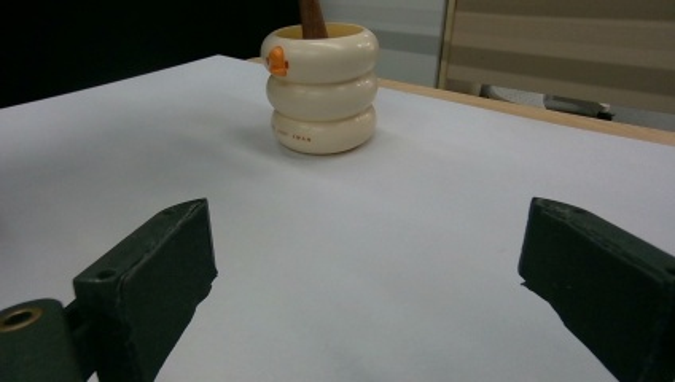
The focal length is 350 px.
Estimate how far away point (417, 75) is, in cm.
151.6
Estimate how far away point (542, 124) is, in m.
0.36
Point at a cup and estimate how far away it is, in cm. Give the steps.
Position in the image: (322, 81)
Edges: (319, 38), (319, 153)
Size in the image = 153 - 38 = 115 px
Physical size ~ 9.4 cm
Distance = focal length * physical size / size in the image = 350 * 9.4 / 115 = 28.6 cm
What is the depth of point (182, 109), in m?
0.43
